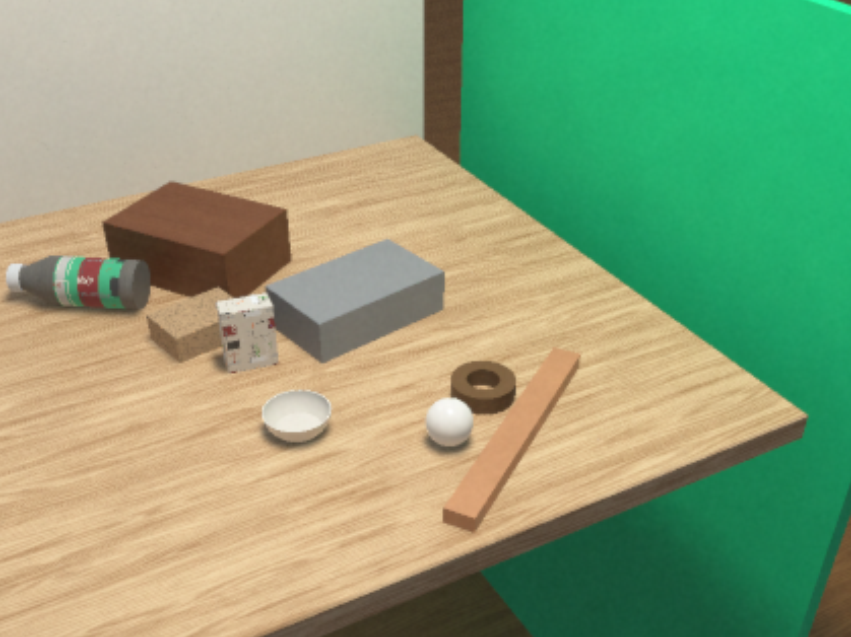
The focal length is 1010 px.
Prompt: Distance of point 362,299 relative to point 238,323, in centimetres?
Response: 13

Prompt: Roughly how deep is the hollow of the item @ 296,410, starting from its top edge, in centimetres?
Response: 2

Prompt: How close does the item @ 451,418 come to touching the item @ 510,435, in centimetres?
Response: 2

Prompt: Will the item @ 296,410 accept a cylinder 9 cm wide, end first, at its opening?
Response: no

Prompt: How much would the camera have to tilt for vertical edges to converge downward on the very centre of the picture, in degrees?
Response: 58

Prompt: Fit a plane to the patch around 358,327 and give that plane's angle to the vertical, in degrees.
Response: 0

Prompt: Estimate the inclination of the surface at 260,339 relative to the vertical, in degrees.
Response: 0

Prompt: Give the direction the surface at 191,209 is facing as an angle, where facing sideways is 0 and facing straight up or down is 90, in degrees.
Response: 90

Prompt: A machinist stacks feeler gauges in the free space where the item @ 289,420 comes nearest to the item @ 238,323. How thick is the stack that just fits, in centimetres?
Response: 8

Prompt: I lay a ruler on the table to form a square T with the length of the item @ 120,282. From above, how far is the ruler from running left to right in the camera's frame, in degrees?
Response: 84

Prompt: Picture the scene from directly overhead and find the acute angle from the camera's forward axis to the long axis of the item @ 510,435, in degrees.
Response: 26

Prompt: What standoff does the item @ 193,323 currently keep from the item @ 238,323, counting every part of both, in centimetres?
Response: 2

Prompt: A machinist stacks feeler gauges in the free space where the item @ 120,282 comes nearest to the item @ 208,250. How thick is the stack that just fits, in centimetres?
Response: 1

